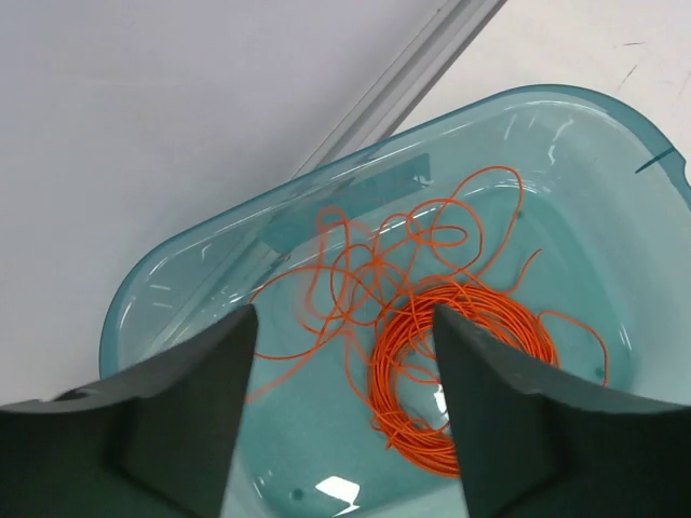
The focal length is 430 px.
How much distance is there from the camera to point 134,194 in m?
0.361

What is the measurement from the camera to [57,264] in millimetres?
361

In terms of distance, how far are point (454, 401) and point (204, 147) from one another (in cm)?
31.4

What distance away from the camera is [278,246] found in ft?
1.049

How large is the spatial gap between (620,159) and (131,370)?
0.949 ft

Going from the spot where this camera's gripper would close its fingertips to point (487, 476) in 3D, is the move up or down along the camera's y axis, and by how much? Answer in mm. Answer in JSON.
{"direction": "down", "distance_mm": 28}

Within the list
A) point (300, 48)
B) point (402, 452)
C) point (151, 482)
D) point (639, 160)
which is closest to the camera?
point (151, 482)

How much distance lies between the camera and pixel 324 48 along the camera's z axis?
1.173 ft

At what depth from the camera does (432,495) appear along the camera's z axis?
0.307 meters

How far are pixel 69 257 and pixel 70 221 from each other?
0.032 m

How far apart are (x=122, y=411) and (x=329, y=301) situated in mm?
271

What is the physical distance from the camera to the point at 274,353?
13.22 inches

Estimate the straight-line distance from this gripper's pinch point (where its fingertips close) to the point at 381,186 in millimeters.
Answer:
164

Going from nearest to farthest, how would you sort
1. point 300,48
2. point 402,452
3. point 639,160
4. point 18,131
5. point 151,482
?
point 151,482 < point 639,160 < point 402,452 < point 300,48 < point 18,131

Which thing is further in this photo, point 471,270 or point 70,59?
point 70,59

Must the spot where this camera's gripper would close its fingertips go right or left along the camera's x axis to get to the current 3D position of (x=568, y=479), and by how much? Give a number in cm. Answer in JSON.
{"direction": "right", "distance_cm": 3.5}

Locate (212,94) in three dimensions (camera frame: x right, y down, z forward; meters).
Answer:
(-0.106, -0.154, 0.365)

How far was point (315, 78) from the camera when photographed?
357mm

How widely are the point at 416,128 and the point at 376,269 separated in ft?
0.372

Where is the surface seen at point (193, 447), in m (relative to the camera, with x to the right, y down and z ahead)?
(-0.030, 0.038, 0.091)

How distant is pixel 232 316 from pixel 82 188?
31.8cm

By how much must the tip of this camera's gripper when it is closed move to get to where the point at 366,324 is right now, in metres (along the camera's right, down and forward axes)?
(0.026, 0.024, 0.175)

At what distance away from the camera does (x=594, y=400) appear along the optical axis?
0.217ft

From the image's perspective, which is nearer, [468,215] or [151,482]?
[151,482]

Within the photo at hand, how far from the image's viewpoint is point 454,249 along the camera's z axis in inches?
12.70

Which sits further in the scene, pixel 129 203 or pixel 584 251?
pixel 129 203

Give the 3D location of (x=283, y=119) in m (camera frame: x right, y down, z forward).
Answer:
(-0.044, -0.129, 0.357)
